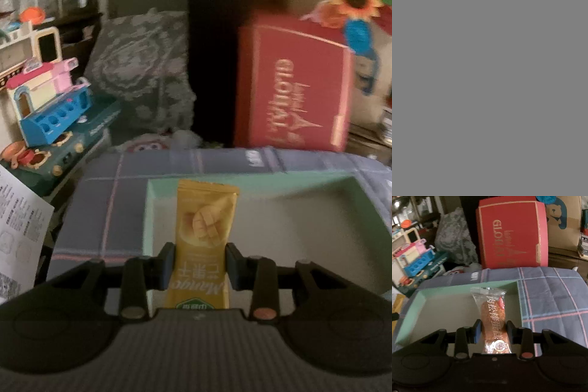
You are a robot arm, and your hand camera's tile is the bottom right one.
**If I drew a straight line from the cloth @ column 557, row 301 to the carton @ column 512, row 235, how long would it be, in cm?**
34.9

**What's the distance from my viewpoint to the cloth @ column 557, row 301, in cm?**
30.1

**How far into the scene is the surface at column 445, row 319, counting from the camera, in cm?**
34.1

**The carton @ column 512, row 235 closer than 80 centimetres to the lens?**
Yes

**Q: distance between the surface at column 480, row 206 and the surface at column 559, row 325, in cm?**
58.9

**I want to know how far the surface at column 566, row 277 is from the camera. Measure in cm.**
37.3

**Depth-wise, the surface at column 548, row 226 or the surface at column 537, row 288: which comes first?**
surface at column 537, row 288

